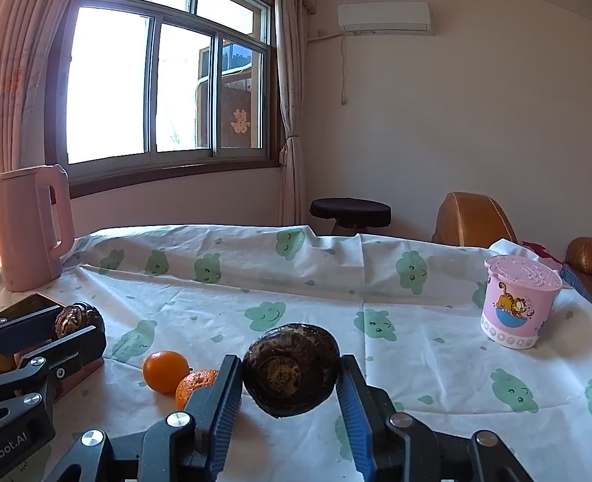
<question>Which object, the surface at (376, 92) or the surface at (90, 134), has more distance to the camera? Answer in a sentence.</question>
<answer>Measured from the camera, the farther of the surface at (376, 92) and the surface at (90, 134) is the surface at (376, 92).</answer>
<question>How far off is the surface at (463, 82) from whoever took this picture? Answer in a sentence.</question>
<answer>Along the camera's viewing axis, the surface at (463, 82) is 6.1 feet out.</answer>
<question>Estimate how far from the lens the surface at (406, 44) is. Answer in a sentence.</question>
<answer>The z-distance from the camera to the surface at (406, 44) is 6.4 feet.</answer>
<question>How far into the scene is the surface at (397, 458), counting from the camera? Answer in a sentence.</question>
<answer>The surface at (397, 458) lies at roughly 0.2 feet from the camera.</answer>
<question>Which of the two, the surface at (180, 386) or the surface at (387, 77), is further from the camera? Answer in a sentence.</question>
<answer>Of the surface at (180, 386) and the surface at (387, 77), the camera is farther from the surface at (387, 77).</answer>
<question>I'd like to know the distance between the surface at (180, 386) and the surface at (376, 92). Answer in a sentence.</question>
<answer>The actual distance between the surface at (180, 386) and the surface at (376, 92) is close to 8.4 feet.</answer>
